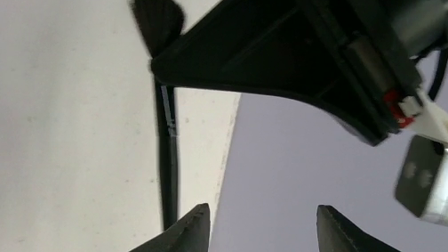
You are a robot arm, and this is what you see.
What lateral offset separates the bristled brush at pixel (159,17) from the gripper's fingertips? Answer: left 5.1 centimeters
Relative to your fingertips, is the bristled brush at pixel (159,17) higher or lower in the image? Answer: higher
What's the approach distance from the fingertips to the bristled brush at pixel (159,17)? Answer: ~8.5 centimeters
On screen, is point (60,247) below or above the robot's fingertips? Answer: below
